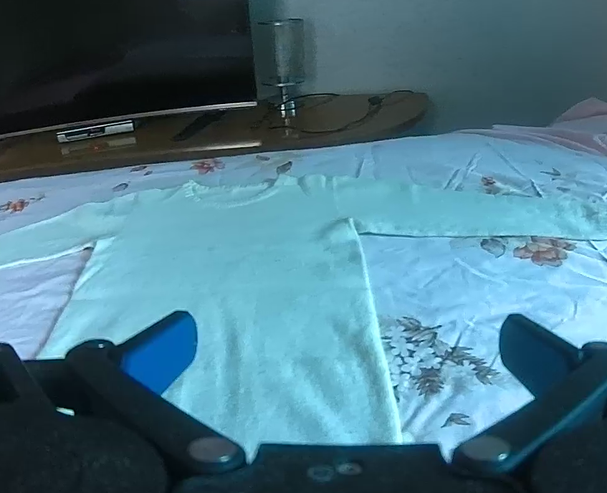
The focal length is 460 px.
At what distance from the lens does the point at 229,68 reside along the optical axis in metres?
1.179

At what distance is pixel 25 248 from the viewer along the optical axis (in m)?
0.630

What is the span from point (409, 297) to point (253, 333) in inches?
6.68

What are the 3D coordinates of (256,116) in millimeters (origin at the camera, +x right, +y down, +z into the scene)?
(-141, -377, 1308)

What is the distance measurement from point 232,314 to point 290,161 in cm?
40.5

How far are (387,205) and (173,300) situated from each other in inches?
12.88

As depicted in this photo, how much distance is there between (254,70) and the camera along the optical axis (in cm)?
118.7

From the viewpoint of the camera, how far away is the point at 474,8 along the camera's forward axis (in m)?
1.276

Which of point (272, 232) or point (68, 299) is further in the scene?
point (272, 232)

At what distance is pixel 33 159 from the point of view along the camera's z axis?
126.5 centimetres

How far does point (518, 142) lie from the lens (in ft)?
2.668

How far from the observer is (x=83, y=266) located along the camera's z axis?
0.582 m

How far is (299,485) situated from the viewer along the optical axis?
5.3cm

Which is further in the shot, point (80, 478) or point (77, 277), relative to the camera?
point (77, 277)

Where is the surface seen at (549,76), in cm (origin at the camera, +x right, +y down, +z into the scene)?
(86.1, -58.7, 137.5)

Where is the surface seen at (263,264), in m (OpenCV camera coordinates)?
(-0.048, 0.022, 0.555)

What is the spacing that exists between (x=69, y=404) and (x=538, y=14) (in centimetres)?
165.3

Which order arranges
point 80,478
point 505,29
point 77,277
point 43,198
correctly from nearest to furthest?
point 80,478
point 77,277
point 43,198
point 505,29

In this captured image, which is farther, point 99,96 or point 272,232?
point 99,96

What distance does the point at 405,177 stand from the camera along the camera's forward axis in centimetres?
72.8

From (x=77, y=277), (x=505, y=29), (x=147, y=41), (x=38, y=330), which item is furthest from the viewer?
(x=505, y=29)

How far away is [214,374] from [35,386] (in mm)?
356
